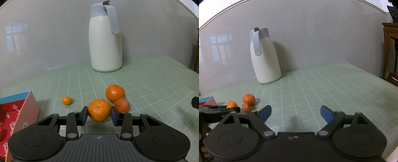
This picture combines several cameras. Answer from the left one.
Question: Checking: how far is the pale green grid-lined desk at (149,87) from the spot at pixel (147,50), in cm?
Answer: 34.3cm

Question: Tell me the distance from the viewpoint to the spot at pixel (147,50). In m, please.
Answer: 0.475m

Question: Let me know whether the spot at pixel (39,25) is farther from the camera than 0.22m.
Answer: Yes

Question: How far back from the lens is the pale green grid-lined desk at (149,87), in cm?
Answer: 24.7cm

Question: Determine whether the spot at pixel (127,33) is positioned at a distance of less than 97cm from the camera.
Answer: Yes

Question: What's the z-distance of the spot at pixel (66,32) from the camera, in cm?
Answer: 35.0cm

